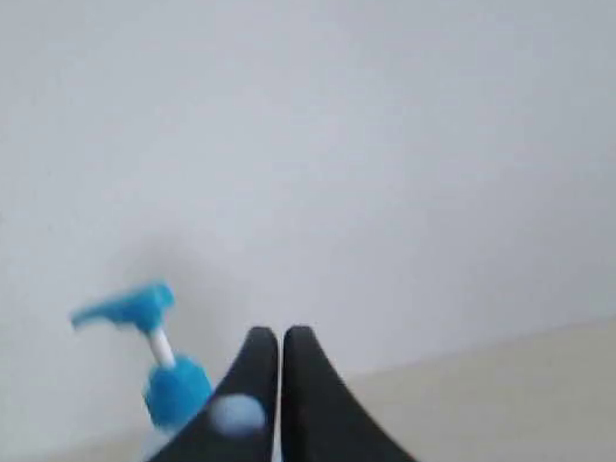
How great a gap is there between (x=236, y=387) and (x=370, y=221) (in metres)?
0.501

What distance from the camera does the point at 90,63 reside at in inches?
21.56

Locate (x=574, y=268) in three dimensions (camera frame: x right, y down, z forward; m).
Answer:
(0.267, 0.038, 0.593)

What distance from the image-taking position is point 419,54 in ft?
1.742

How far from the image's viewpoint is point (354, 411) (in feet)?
0.280

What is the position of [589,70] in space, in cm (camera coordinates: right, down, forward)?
(25.3, -14.5, 52.8)

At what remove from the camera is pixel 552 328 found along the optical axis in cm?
61.5

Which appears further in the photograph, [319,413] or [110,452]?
[110,452]

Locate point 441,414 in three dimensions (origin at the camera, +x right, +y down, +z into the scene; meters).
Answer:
(0.121, 0.167, 0.536)

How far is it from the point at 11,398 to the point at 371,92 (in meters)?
0.548

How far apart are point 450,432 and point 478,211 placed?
20.9 centimetres

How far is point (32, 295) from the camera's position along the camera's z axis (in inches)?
25.11

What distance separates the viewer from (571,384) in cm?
51.5

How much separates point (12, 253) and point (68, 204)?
0.299ft

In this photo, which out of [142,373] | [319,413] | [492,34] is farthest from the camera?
[142,373]

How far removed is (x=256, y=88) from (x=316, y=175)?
0.104m

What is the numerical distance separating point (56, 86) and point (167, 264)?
0.686 feet

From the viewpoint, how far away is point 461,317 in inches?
24.39

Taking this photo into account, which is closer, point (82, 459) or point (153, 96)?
point (153, 96)

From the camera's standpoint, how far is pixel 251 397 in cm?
8.7

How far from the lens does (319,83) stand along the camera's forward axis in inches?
21.38

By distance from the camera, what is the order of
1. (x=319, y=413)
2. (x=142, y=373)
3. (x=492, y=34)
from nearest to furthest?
(x=319, y=413) → (x=492, y=34) → (x=142, y=373)

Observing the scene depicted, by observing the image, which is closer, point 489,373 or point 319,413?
point 319,413
